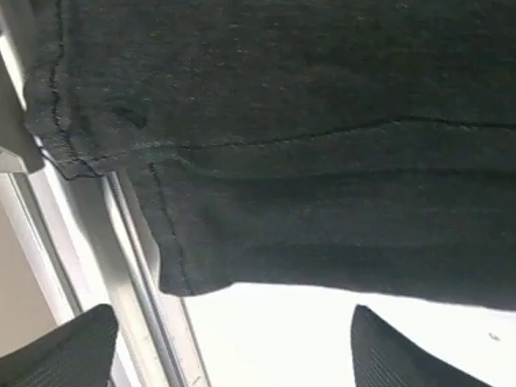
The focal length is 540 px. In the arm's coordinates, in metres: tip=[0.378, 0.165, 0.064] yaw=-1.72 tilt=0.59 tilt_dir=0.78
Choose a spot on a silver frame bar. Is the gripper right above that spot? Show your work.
Silver frame bar: at (74, 276)
Spot straight below the gripper: (292, 247)
Gap right in the picture ≈ -0.079 m
Gap up in the picture ≈ -0.021 m
Picture right, in the arm's axes = (cos(yaw), sin(yaw)) = (cos(-1.72), sin(-1.72)) = (-0.149, -0.989)
Picture up, in the arm's axes = (-sin(yaw), cos(yaw)) = (0.989, -0.149)
Move = gap right × picture right + gap up × picture up = -0.079 × (-0.149, -0.989) + (-0.021) × (0.989, -0.149) = (-0.009, 0.081) m
Goal = tip + move = (0.378, 0.165) + (-0.009, 0.081) = (0.369, 0.246) m
Length of the move = √((-0.009)² + 0.081²) = 0.081 m
Lined up (within 0.02 m)? 0.081 ≥ 0.02, so no
